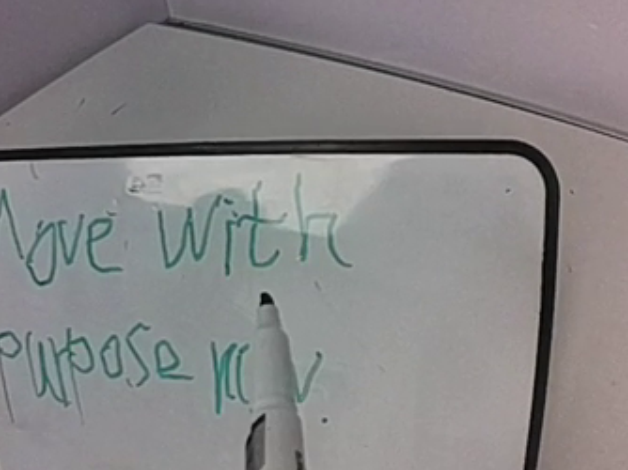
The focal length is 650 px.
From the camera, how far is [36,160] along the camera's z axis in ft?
0.938

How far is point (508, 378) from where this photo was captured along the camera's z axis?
0.261 meters

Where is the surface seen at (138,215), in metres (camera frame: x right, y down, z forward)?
(-0.078, -0.009, 0.281)

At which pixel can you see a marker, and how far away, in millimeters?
(271, 414), 105 millimeters

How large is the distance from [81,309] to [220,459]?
0.324 feet

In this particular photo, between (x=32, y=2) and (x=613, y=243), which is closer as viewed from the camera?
(x=613, y=243)

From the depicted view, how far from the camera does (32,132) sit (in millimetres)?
696

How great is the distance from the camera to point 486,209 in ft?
0.818

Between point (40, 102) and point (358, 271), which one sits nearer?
point (358, 271)

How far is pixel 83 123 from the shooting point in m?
0.695

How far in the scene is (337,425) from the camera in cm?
28.1

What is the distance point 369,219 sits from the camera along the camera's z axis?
26.0 cm

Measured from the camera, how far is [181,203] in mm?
275

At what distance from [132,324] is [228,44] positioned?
56.7 centimetres

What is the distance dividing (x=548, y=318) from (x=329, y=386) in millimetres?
97

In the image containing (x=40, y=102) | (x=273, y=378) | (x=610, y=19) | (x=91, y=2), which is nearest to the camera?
(x=273, y=378)

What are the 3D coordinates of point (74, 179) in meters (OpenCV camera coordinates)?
(-0.110, -0.025, 0.284)

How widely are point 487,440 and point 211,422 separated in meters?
0.127
